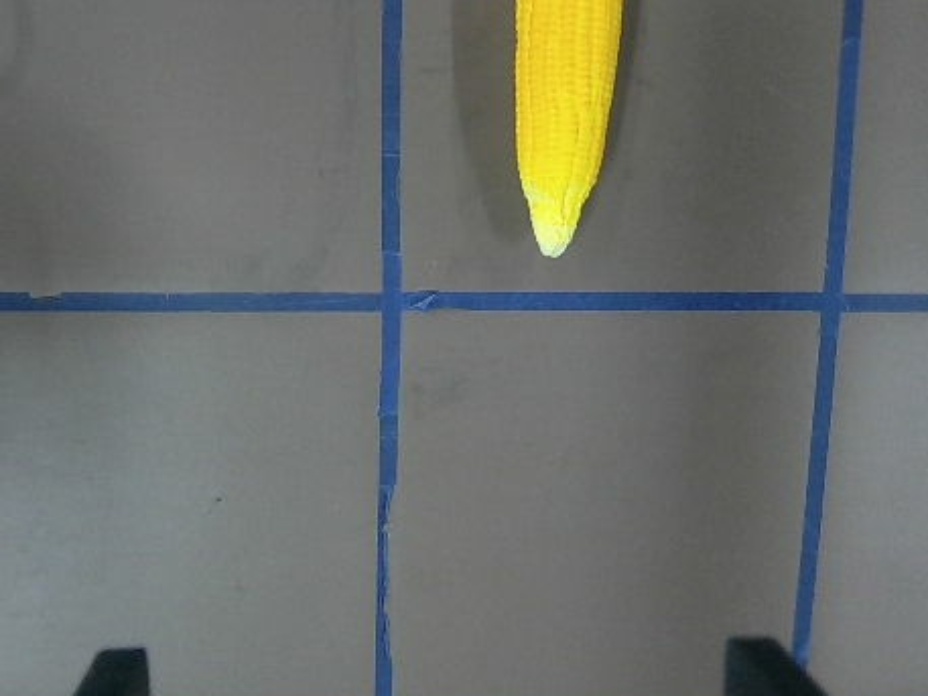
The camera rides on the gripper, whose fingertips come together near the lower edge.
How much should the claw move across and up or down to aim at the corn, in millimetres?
right 85, up 161

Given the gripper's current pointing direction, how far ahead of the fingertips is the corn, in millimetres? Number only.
301

